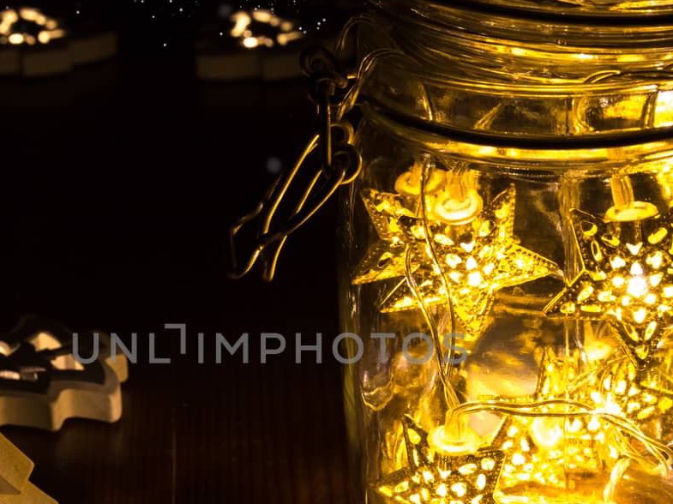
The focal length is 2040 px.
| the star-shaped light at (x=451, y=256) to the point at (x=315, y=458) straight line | 9.1 cm |
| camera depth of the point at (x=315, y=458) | 49.5 cm |
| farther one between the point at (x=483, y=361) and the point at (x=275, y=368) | the point at (x=275, y=368) |
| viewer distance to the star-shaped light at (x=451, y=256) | 42.1 cm |
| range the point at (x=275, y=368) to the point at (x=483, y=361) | 9.4 cm |
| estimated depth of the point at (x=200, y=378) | 52.7 cm |
